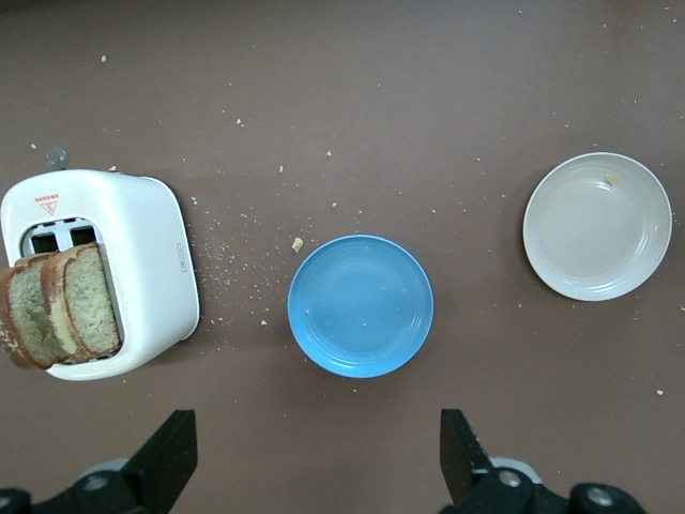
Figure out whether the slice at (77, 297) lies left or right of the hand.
left

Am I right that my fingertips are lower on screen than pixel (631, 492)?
no

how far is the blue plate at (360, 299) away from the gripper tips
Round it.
42 cm

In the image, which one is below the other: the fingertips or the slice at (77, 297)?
the fingertips

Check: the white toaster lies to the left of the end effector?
yes

